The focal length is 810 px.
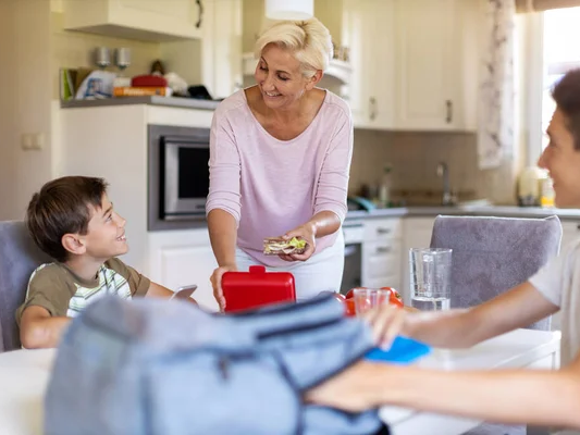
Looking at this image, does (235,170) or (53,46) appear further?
(53,46)

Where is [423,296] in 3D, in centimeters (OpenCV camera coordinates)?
(29, 17, 177)

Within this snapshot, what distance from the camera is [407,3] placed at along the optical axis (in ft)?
16.5

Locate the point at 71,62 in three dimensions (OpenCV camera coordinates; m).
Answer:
(-1.04, -0.74, 3.85)

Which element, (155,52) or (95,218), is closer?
(95,218)

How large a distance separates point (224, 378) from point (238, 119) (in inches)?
64.5

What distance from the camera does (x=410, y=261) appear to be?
5.81 ft

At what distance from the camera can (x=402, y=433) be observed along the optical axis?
43.3 inches

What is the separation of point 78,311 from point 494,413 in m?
1.15

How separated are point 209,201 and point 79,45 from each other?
207 cm

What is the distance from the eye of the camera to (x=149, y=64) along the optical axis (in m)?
4.25

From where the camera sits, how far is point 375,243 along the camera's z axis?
4592mm

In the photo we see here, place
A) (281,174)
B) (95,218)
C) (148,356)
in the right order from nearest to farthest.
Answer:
(148,356) < (95,218) < (281,174)

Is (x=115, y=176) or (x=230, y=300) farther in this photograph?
(x=115, y=176)

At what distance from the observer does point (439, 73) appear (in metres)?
4.96

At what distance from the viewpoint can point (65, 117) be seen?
148 inches

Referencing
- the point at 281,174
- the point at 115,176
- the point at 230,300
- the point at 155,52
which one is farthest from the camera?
the point at 155,52

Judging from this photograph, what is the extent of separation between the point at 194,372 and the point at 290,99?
1.63m

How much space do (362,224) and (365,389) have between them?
3680mm

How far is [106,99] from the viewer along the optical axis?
359 cm

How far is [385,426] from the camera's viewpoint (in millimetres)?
835

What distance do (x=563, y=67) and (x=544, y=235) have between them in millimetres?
3194

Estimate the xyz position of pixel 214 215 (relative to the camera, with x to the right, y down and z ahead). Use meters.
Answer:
(-0.20, 0.00, 2.11)
